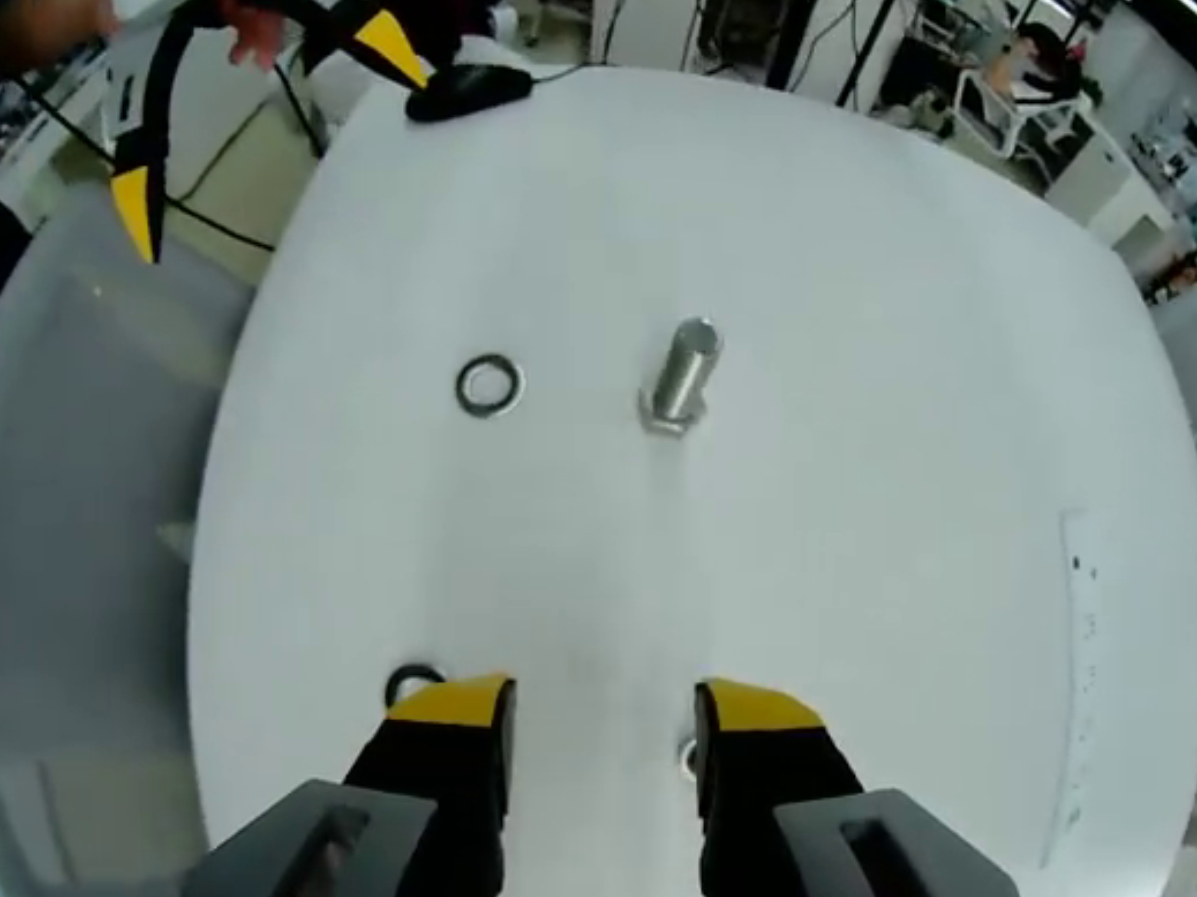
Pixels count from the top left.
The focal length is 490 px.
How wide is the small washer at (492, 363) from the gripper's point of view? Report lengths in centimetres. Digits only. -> 3.4
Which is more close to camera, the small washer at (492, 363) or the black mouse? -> small washer
